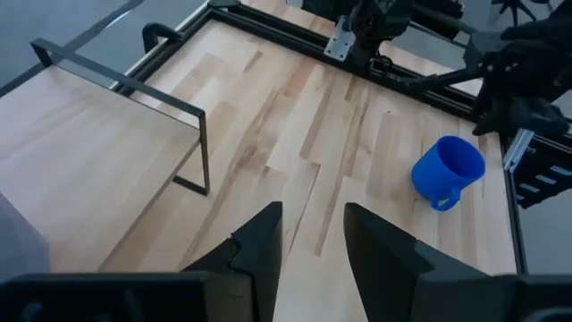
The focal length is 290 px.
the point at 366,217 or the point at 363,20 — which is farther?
the point at 363,20

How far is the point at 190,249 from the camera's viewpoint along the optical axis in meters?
0.394

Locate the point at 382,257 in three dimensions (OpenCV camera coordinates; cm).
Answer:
(2.4, 2.3, 7.3)

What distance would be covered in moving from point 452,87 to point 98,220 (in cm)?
75.2

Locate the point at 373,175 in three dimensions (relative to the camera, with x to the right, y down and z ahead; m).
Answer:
(0.153, 0.021, 0.524)

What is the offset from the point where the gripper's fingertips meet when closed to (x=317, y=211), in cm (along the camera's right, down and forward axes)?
(3.7, 5.7, 35.4)

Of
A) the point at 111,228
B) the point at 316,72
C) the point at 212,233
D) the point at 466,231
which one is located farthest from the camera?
the point at 316,72

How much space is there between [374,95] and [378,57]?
9.0 cm

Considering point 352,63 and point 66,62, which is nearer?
point 66,62

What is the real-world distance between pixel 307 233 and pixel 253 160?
5.95 inches

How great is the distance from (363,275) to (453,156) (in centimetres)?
50.0

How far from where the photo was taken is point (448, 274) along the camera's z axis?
57 millimetres

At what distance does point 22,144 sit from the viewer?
0.272 metres

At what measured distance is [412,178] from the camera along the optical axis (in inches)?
20.99

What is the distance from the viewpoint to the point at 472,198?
1.781 feet

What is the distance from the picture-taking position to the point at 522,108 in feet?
1.075

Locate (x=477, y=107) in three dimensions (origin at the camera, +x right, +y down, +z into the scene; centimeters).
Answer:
(28.7, -8.5, 43.5)

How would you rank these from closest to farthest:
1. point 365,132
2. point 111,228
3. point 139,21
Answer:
1. point 111,228
2. point 365,132
3. point 139,21

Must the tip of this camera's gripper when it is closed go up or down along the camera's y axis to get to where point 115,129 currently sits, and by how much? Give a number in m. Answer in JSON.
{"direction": "up", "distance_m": 0.055}

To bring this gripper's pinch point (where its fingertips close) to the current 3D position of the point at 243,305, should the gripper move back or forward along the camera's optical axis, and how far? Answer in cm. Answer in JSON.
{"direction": "back", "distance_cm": 6.2}

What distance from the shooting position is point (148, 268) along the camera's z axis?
0.371 m

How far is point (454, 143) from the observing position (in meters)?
0.491

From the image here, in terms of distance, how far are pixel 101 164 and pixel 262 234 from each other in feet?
0.875

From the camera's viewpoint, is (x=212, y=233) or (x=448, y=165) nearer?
(x=212, y=233)

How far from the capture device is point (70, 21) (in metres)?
1.853

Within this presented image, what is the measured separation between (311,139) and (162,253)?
312 mm

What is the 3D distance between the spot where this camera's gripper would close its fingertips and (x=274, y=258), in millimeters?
33
